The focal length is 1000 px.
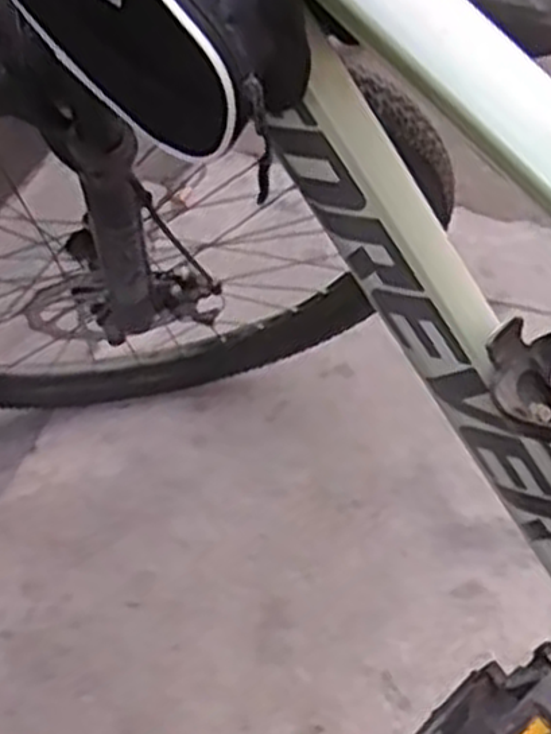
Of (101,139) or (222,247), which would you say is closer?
(101,139)

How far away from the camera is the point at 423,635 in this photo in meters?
1.020

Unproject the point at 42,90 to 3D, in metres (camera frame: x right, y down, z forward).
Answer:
(-0.142, -0.170, 0.633)

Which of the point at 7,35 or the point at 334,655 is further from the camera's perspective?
the point at 334,655

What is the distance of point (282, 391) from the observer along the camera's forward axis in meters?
1.221

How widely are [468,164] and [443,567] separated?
70.9 centimetres

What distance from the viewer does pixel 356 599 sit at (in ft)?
3.428

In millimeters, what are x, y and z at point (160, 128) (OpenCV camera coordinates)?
(-51, -108, 460)

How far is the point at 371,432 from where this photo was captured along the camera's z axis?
3.884ft

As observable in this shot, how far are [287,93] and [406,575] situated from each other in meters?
0.705

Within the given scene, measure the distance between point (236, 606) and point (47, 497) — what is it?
0.847 feet

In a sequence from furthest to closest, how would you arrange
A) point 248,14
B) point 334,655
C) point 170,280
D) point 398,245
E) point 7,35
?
point 334,655, point 170,280, point 7,35, point 398,245, point 248,14

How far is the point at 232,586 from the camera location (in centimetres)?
107.4

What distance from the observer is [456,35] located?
1.266 ft

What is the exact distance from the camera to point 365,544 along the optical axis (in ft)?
3.579

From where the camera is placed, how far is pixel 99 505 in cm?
113.6

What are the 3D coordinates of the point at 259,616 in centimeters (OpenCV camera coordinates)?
(-1.5, 25.4, 102.2)

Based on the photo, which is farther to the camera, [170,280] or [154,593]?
[154,593]

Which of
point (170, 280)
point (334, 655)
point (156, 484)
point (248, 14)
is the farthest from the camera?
point (156, 484)

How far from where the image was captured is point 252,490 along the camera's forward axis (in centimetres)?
114.1

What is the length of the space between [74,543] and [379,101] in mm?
604

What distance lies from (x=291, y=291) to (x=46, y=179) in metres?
0.709

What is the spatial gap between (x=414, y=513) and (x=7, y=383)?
481mm
